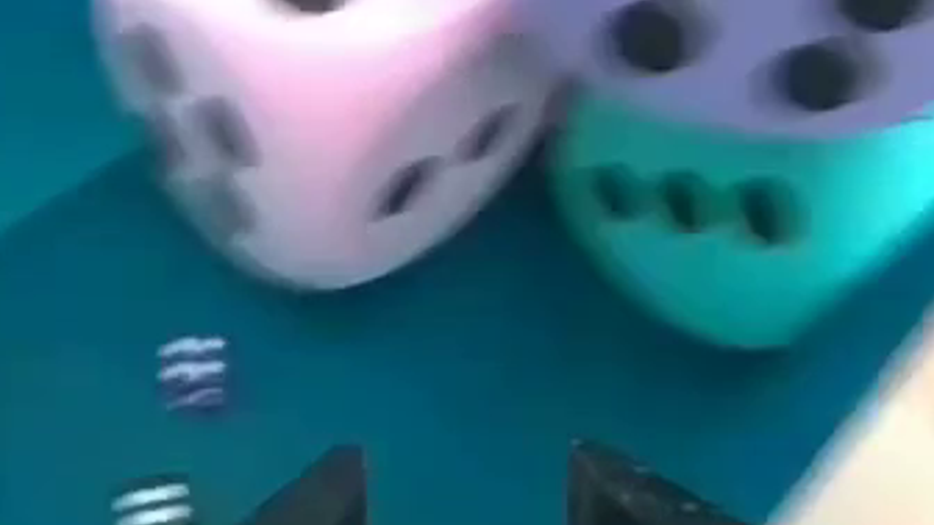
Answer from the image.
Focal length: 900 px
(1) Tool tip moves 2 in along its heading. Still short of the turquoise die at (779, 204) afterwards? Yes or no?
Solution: yes
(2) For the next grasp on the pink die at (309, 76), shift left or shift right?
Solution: That's left.
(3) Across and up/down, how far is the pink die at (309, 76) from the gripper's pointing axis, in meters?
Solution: It's 0.026 m to the left and 0.041 m up.
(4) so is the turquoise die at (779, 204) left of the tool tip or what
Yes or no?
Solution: no
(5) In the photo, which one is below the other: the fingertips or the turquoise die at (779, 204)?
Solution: In the photo, the fingertips are below the turquoise die at (779, 204).
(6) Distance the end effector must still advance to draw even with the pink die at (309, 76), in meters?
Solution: 0.077 m from the fingertips.
